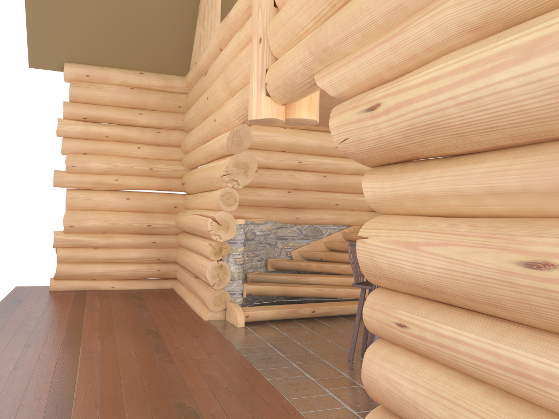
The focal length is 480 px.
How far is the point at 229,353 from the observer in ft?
18.1

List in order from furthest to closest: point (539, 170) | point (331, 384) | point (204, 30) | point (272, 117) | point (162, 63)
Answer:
point (162, 63) > point (204, 30) > point (272, 117) > point (331, 384) > point (539, 170)

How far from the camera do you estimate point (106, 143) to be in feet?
31.2

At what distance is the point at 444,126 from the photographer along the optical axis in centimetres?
234

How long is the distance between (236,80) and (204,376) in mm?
3607

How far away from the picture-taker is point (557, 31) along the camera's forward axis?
68.6 inches

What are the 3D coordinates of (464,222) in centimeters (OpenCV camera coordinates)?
(87, 6, 229)

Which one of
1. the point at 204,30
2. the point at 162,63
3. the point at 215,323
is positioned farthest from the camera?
the point at 162,63

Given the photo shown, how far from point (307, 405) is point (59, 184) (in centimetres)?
715

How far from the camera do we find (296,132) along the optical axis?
8898 mm

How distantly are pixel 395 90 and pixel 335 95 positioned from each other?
998 millimetres

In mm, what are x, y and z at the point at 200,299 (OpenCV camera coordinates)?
(-1265, 1449, 7765)

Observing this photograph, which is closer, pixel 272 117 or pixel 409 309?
pixel 409 309

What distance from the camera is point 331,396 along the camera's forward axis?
430 centimetres

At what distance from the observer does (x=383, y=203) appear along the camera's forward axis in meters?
3.02

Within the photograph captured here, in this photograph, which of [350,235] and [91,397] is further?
[350,235]

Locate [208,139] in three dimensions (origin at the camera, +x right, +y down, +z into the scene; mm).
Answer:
(-1164, -1146, 7911)

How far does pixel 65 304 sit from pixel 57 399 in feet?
14.0

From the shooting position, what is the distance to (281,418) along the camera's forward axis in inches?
150

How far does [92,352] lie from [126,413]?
1825 millimetres

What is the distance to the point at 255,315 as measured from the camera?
6955 millimetres

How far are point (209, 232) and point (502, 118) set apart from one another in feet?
18.1

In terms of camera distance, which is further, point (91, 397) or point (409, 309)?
point (91, 397)
